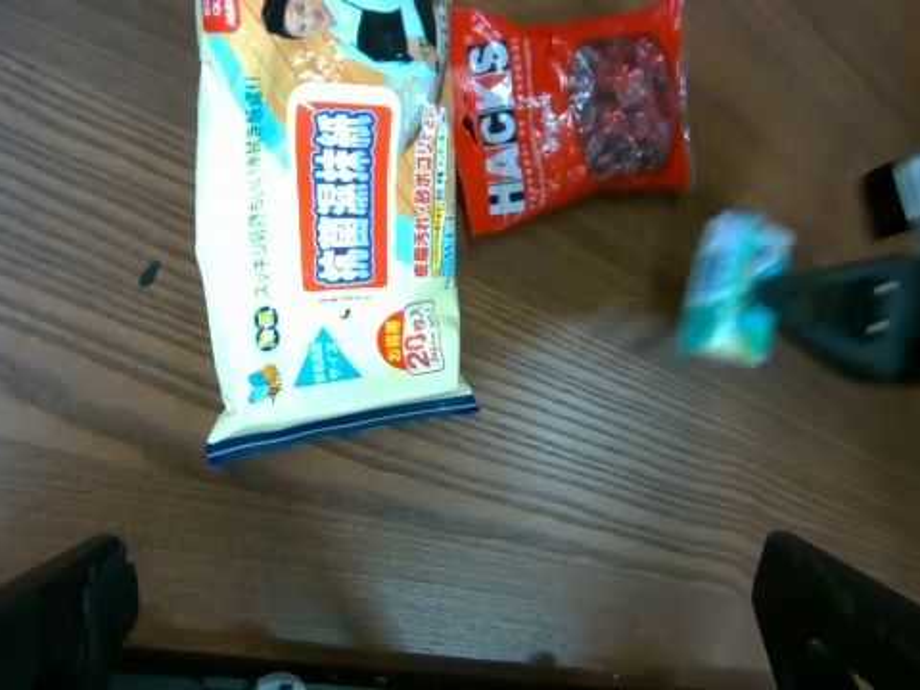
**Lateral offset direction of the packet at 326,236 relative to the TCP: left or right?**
Left.

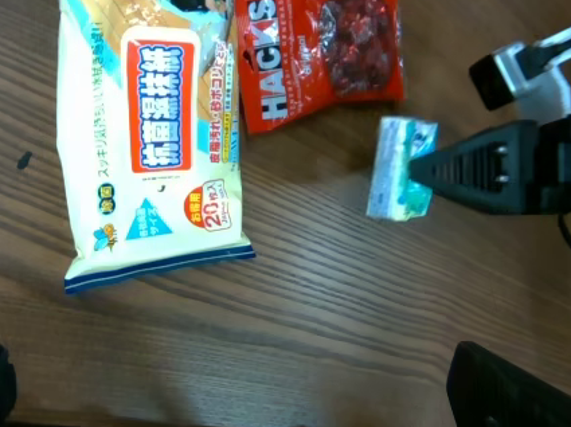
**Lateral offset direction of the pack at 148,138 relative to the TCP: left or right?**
Left.

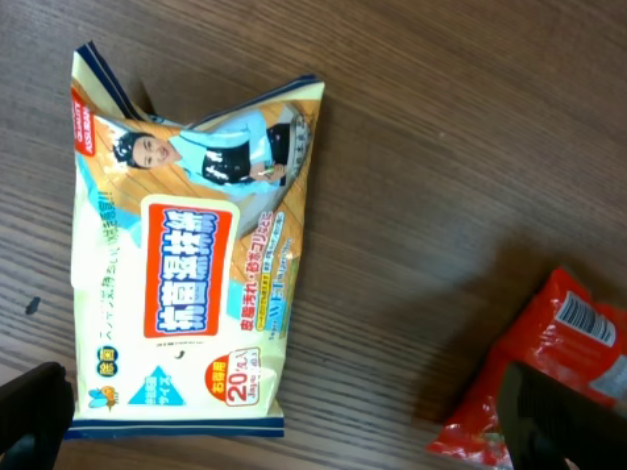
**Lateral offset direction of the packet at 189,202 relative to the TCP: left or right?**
Left.

